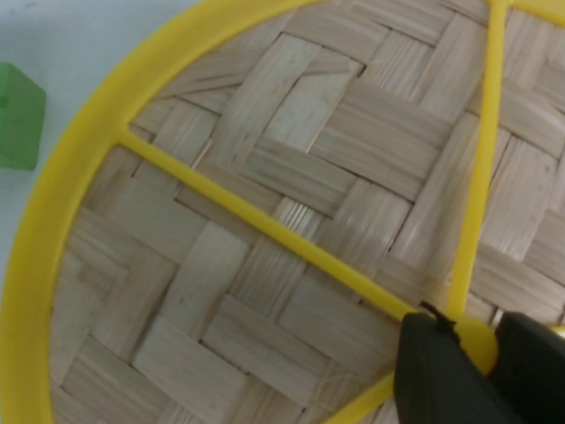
### Is pixel (118, 269) more remote from the camera than pixel (2, 135)? Return JSON.
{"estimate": false}

### Has pixel (243, 132) got more than 27 centimetres of space between it and the camera? Return JSON.
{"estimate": false}

### From this vantage point, how far off is the woven lid at pixel (248, 234) in cm? Return JSON.
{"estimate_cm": 14.5}

### Looking at this photo, what's the depth of pixel (267, 145) in cm? Return JSON.
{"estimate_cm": 15.1}

### Depth reading at pixel (542, 211) in cm? Return JSON.
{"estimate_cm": 15.1}

### What depth does the camera see pixel (337, 34) at in cm? Return JSON.
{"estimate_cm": 16.2}

